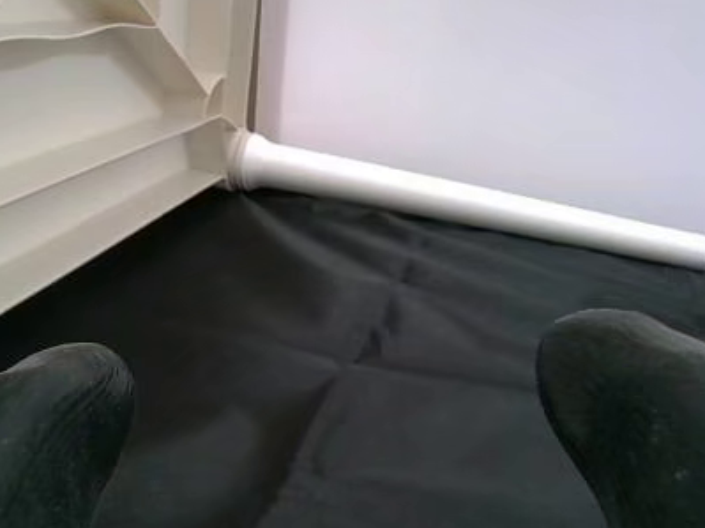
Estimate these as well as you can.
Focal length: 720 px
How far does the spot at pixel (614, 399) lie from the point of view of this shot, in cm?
~8 cm
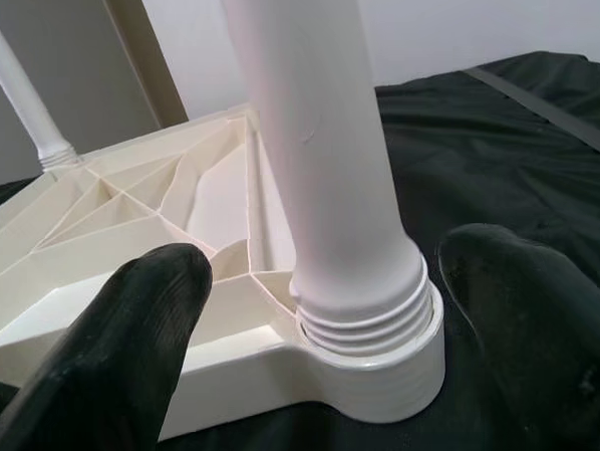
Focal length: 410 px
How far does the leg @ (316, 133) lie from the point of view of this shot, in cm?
~11 cm
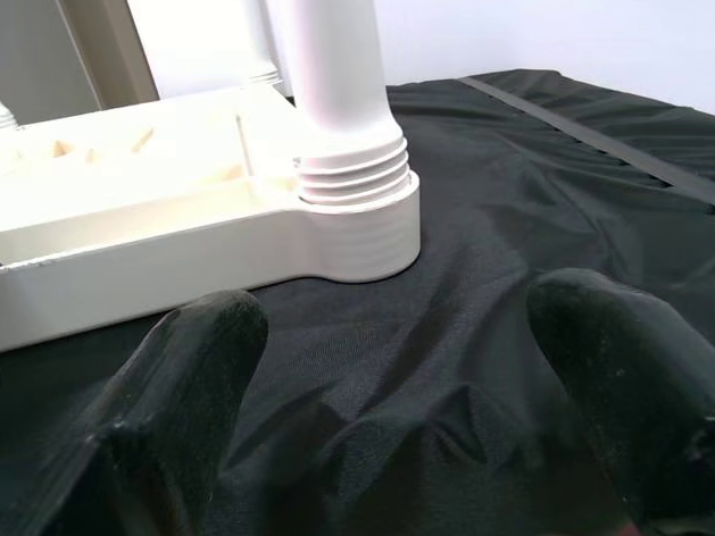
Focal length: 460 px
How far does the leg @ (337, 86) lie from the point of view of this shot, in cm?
~16 cm
